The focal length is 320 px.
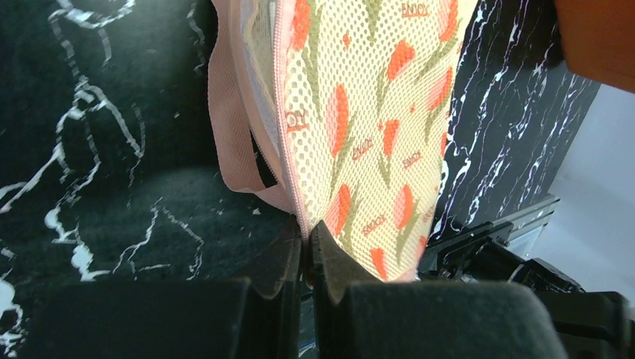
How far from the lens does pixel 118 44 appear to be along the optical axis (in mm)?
134

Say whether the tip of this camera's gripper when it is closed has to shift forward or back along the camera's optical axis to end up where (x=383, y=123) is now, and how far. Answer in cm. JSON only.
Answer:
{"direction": "forward", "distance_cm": 3.1}

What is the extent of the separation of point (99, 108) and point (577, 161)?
722 millimetres

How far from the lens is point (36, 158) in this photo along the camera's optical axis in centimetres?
13.5

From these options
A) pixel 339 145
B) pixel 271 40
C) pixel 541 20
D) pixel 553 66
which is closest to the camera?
pixel 271 40

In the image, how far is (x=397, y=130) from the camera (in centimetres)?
19.1

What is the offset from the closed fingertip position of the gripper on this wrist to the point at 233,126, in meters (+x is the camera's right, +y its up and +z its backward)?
(-0.038, 0.047, -0.018)

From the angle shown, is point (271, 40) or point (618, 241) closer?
point (271, 40)

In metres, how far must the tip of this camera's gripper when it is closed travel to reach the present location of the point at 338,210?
0.023

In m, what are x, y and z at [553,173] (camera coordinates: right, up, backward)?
(0.419, 0.017, -0.555)

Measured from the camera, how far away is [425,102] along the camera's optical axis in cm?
20.0

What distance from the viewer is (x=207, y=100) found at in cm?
16.6

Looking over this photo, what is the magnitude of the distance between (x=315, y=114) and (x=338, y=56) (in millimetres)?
31

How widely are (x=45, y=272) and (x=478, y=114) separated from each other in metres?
0.365

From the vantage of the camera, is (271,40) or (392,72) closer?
(271,40)

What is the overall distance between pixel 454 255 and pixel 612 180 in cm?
35.7

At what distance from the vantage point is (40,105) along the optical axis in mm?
128

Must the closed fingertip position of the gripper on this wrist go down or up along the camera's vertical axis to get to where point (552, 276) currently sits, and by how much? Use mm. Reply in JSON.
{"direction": "down", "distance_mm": 97}

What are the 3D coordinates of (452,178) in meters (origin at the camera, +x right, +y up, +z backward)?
(0.155, 0.005, -0.354)

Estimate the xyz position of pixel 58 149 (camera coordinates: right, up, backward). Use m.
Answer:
(-0.109, 0.014, -0.138)

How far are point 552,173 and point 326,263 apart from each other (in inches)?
24.83

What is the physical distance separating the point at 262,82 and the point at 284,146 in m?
0.026

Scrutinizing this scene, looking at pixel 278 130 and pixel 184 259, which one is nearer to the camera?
pixel 278 130

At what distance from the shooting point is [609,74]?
1.106 feet

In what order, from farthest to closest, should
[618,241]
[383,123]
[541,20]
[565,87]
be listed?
[618,241], [565,87], [541,20], [383,123]

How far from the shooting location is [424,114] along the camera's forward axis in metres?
0.205

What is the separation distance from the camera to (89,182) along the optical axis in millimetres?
150
